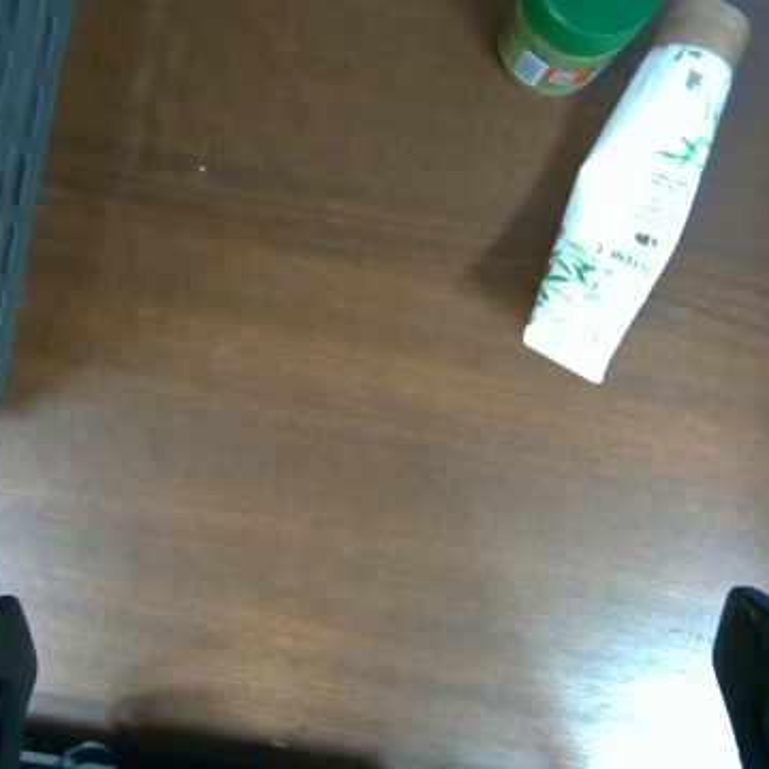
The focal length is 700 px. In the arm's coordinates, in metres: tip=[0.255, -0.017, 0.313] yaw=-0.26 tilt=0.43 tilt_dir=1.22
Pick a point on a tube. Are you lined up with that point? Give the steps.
Tube: pixel (646, 161)
Going straight down, the gripper lands at: (356, 428)
Offset right in the picture ≈ 0.161 m
Offset up in the picture ≈ 0.155 m
Picture right, in the arm's axes = (cos(yaw), sin(yaw)) = (cos(-0.26), sin(-0.26)) = (0.966, -0.257)
Picture up, in the arm's axes = (-sin(yaw), cos(yaw)) = (0.257, 0.966)
Move = offset right * picture right + offset up * picture up = 0.161 * (0.966, -0.257) + 0.155 * (0.257, 0.966) = (0.195, 0.108) m
New position = tip + move = (0.255, -0.017) + (0.195, 0.108) = (0.450, 0.091) m
Length of the move = sqrt(0.195^2 + 0.108^2) = 0.223 m
Lined up (within 0.02 m)? 0.223 >= 0.02, so no
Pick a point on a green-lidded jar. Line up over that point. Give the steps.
Green-lidded jar: pixel (565, 35)
Going straight down, the gripper lands at: (356, 428)
Offset right in the picture ≈ 0.101 m
Offset up in the picture ≈ 0.204 m
Picture right, in the arm's axes = (cos(yaw), sin(yaw)) = (cos(-0.26), sin(-0.26)) = (0.966, -0.257)
Picture up, in the arm's axes = (-sin(yaw), cos(yaw)) = (0.257, 0.966)
Move = offset right * picture right + offset up * picture up = 0.101 * (0.966, -0.257) + 0.204 * (0.257, 0.966) = (0.150, 0.171) m
New position = tip + move = (0.255, -0.017) + (0.150, 0.171) = (0.405, 0.154) m
Length of the move = sqrt(0.150^2 + 0.171^2) = 0.227 m
Lined up already (within 0.02 m)? 0.227 >= 0.02, so no
